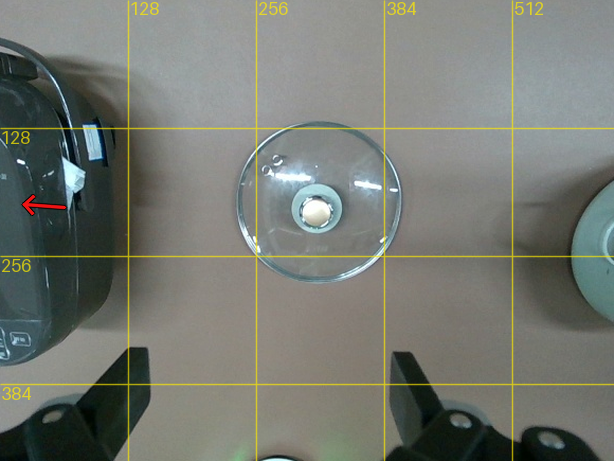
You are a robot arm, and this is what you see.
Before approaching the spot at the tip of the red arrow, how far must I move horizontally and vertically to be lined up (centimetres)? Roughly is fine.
left 27cm and up 5cm

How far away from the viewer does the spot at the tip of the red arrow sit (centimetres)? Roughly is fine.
around 43cm

